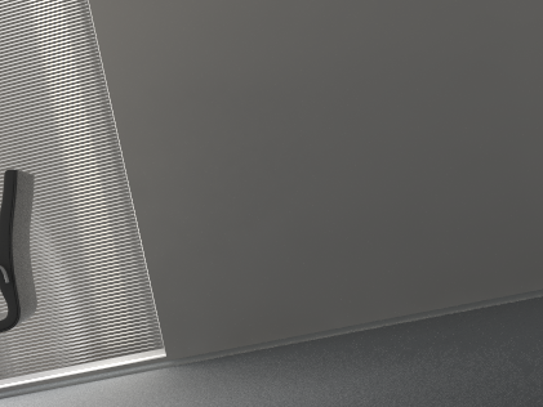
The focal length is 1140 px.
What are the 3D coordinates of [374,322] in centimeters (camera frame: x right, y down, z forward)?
(50, 59, 571)

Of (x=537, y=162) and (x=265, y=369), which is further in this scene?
(x=537, y=162)

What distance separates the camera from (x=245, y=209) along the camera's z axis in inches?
229

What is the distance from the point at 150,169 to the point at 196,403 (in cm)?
170

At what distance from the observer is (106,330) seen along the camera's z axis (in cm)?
602

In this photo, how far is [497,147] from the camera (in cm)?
559

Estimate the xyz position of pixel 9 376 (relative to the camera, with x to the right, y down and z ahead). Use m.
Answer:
(-1.42, 0.94, 6.12)

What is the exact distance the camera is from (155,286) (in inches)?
232

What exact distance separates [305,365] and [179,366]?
1061 millimetres

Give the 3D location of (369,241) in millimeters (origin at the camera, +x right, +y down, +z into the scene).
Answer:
(479, 186, 5711)

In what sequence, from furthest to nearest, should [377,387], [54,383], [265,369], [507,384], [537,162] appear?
[54,383] > [537,162] > [265,369] > [377,387] > [507,384]

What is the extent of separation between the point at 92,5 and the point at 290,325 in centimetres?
194

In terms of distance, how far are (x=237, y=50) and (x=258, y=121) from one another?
38 cm

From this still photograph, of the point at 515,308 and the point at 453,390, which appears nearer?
the point at 453,390

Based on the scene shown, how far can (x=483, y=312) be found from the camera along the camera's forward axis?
544 cm

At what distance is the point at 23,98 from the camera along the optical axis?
6.06 metres

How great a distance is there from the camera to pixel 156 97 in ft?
19.2

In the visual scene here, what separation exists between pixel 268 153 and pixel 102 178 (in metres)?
0.92

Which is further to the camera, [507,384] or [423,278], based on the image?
[423,278]

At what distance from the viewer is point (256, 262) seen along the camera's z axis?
581 cm

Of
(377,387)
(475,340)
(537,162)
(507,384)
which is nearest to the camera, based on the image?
(507,384)

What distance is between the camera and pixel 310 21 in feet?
18.8

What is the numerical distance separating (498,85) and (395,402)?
232 cm
